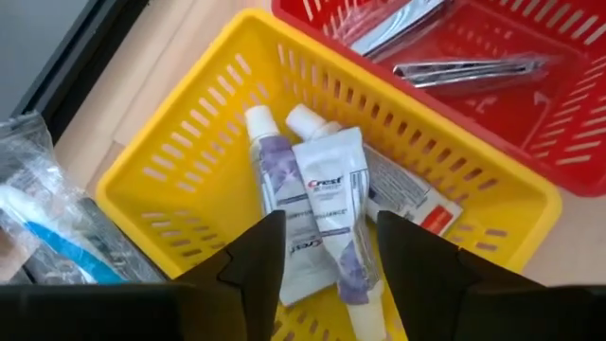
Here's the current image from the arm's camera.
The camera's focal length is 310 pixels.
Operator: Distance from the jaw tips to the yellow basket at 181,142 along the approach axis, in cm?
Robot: Approx. 5 cm
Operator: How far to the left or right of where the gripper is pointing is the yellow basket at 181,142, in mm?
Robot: 72 mm to the left
